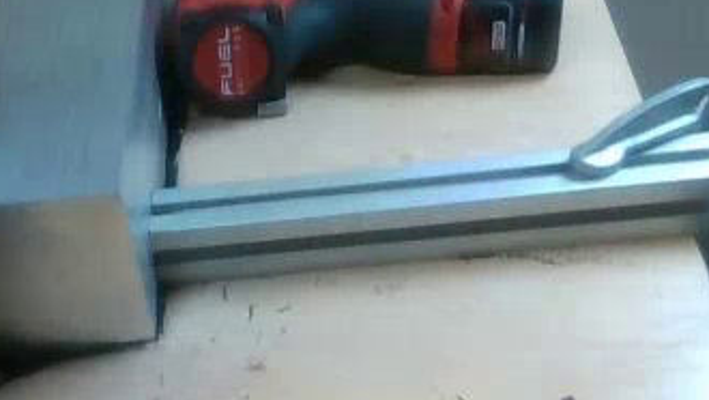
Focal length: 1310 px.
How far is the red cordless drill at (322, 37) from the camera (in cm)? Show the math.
True size ~ 18.7 cm
Edge pixels: (171, 21), (555, 63)
Size in pixels = sqrt((555 - 171)**2 + (63 - 21)**2) = 386 px
Distance from the camera = focal length * true size / size in pixels = 1310 * 18.7 / 386 = 63.5 cm
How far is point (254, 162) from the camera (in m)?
0.63
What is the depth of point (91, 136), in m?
0.53
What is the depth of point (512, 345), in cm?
51.2
